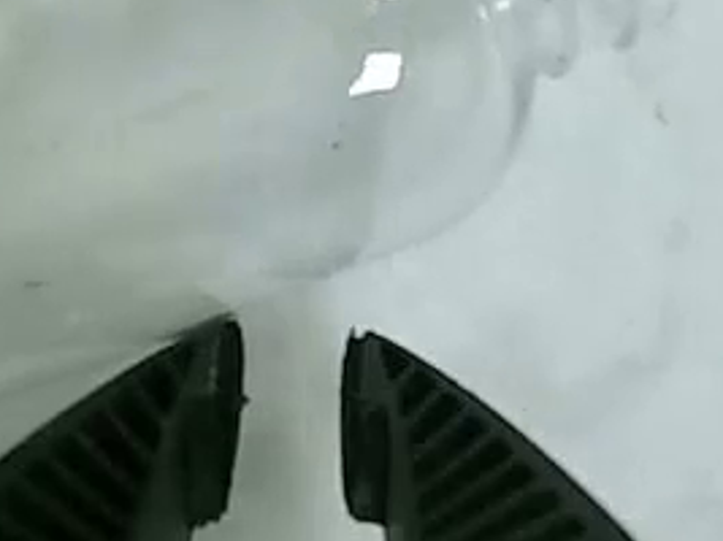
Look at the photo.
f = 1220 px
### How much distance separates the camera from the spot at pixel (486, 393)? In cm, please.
I'd estimate 14.4 centimeters.

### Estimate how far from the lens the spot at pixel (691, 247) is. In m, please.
Its depth is about 0.148 meters.

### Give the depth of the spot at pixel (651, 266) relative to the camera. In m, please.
Its depth is about 0.147 meters.

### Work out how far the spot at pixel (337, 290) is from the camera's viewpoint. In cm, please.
I'd say 14.3 centimeters.

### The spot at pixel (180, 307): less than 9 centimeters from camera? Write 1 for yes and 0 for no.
0

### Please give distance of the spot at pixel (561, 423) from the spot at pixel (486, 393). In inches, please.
Looks like 0.4 inches.

